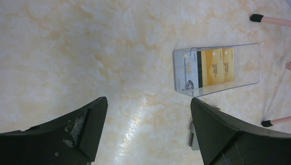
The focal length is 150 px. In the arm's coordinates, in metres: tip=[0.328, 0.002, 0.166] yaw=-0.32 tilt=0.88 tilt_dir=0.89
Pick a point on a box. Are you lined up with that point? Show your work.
Box: at (217, 68)
Where the gripper would land if it went straight down: (117, 88)
Error right in the image: about 0.244 m
Error up in the image: about 0.040 m
Image right, in the arm's axes = (cos(yaw), sin(yaw)) = (cos(-0.32), sin(-0.32)) = (0.949, -0.315)
Image up, in the arm's axes = (-sin(yaw), cos(yaw)) = (0.315, 0.949)
Move = error right * image right + error up * image up = 0.244 * (0.949, -0.315) + 0.040 * (0.315, 0.949) = (0.244, -0.039) m
Target = tip + move = (0.328, 0.002) + (0.244, -0.039) = (0.572, -0.037) m
Length of the move = sqrt(0.244^2 + (-0.039)^2) = 0.247 m
Lined up (within 0.02 m)? 0.247 >= 0.02, so no
